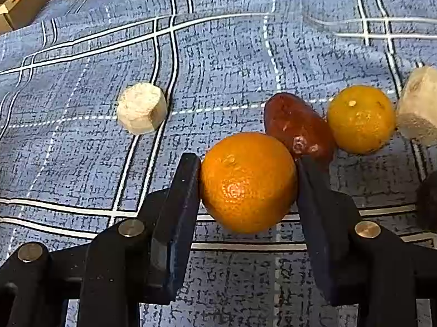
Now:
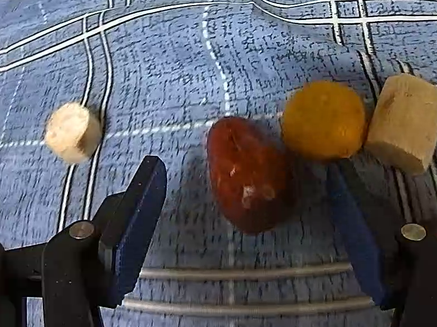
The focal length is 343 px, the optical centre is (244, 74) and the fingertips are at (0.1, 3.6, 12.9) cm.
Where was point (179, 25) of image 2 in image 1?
[243, 28]
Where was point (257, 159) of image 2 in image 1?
[305, 119]
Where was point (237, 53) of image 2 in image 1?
[290, 51]
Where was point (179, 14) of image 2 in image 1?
[243, 20]
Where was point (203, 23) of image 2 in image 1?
[264, 27]
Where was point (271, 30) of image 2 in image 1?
[318, 33]
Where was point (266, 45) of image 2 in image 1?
[314, 44]
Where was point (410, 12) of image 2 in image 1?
[425, 32]
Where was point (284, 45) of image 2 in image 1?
[328, 45]
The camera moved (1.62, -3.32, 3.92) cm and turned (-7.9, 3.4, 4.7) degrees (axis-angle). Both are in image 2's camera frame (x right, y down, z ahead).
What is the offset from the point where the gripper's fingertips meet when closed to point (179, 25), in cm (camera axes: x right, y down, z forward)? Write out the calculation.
Match in image 1: (243, 28)
Lens distortion: small
Corrected for the turn = (243, 28) rotated by (7.9, -3.4, -4.7) degrees = (216, -20)
Parallax in y = -20 - 25 = -45 px
Pixels from centre = -20 - 74 = -94 px
Depth = (focal length * move down - pixels from centre * move ahead) / parallax = (343 * (-3.32) - (-94) * 3.92) / (-45) = (-1138.76 - (-368.48)) / (-45) = -770.28 / (-45) = 17.1 cm
Right of the camera = (x - centre x) * depth / focal length = (179 - 244) * 17.1 / 343 = -3.2 cm
Down from the camera = (y - centre y) * depth / focal length = (25 - 74) * 17.1 / 343 = -2.4 cm
From the fingertips = (right, down, depth) - fingertips = (-3.2, -2.4, 17.1) - (0.1, 3.6, 12.9) = (-3.3, -6.0, 4.2) cm
Between the fingers? no
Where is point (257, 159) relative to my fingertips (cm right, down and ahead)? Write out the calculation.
Match in image 1: (305, 119)
Lens distortion: small
Corrected for the turn = (305, 119) rotated by (7.9, -3.4, -4.7) degrees = (285, 67)
Parallax in y = 67 - 159 = -92 px
Pixels from centre = 67 - 74 = -7 px
Depth = (focal length * move down - pixels from centre * move ahead) / parallax = (343 * (-3.32) - (-7) * 3.92) / (-92) = (-1138.76 - (-27.44)) / (-92) = -1111.32 / (-92) = 12.1 cm
Right of the camera = (x - centre x) * depth / focal length = (257 - 244) * 12.1 / 343 = 0.5 cm
Down from the camera = (y - centre y) * depth / focal length = (159 - 74) * 12.1 / 343 = 3.0 cm
From the fingertips = (right, down, depth) - fingertips = (0.5, 3.0, 12.1) - (0.1, 3.6, 12.9) = (0.4, -0.6, -0.8) cm
Between the fingers? yes
